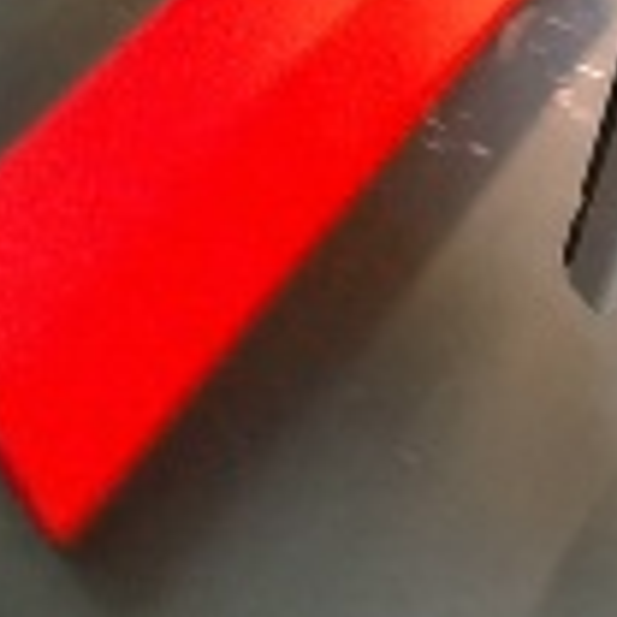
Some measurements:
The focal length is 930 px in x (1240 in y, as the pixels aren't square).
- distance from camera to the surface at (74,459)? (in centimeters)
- Estimated at 12.7 cm.
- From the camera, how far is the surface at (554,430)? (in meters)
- 0.151 m from the camera.
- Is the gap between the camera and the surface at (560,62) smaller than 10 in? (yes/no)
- yes
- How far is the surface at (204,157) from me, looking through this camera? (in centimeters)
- The camera is 13.1 cm from the surface at (204,157).
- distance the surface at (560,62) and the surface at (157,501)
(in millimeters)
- Best guess: 101 mm.
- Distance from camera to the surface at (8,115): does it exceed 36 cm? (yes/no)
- no
